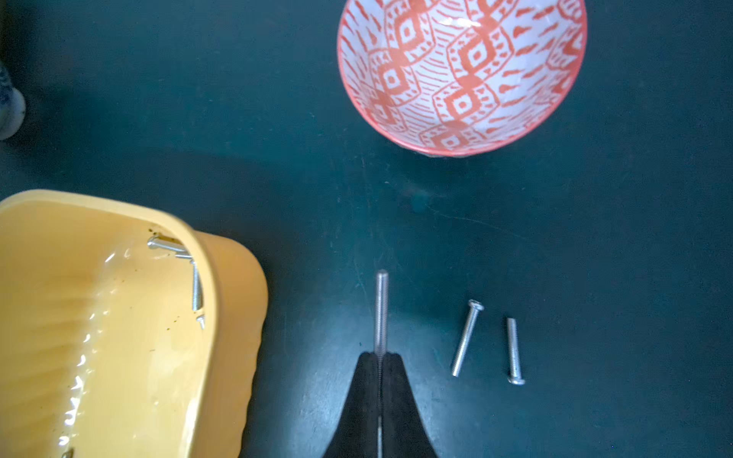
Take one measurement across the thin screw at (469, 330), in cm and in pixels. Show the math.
Actual size ≈ 4.2 cm
Edge pixels: (459, 371), (477, 301)
Apparent size = √((477 - 459)² + (371 - 301)²) = 72 px
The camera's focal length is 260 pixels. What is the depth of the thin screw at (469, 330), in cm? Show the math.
Depth = focal length × actual size / apparent size = 260 × 4.2 / 72 = 15.2 cm
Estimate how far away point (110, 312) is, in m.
0.198
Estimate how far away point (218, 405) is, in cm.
12.9
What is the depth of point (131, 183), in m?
0.213
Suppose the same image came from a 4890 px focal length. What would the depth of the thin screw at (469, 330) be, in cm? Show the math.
Depth = focal length × actual size / apparent size = 4890 × 4.2 / 72 = 285.2 cm
